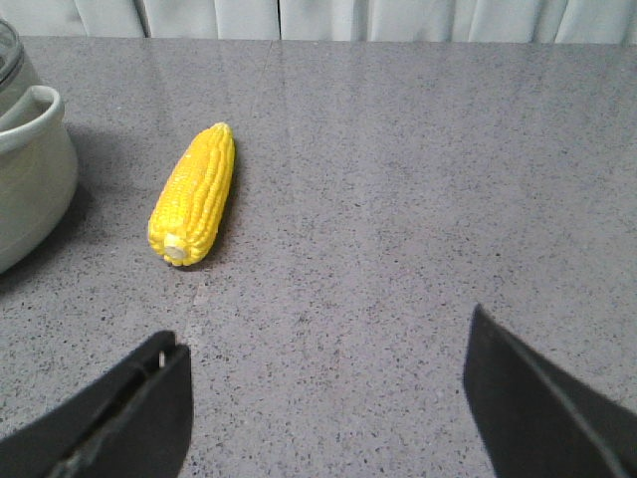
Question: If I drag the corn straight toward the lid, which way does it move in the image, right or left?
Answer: left

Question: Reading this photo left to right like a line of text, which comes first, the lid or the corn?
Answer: the lid

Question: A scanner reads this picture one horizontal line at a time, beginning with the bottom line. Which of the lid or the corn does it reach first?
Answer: the corn

